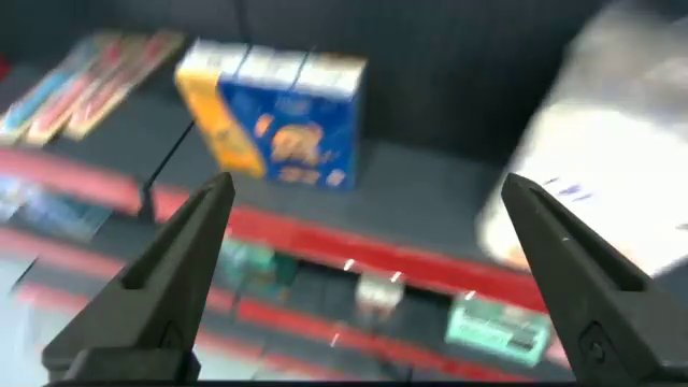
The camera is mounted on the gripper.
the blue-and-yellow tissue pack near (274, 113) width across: 16.6 cm
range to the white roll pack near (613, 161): 22.1 cm
